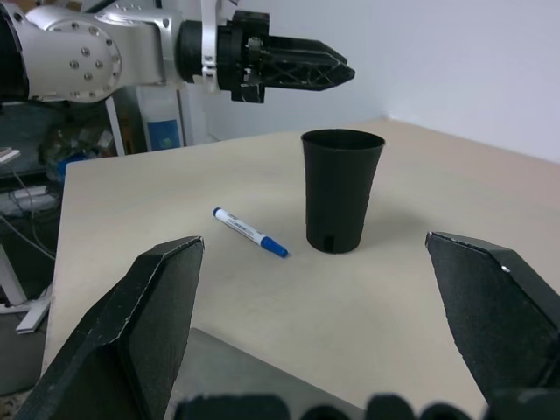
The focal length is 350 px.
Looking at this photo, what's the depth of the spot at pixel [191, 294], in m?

0.095 m

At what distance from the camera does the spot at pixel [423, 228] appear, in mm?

387 mm

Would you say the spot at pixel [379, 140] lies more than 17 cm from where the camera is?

yes

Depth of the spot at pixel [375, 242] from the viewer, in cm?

36.3 cm

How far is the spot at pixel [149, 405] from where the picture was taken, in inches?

2.6 in

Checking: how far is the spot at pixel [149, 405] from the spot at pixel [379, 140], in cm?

30.4 cm

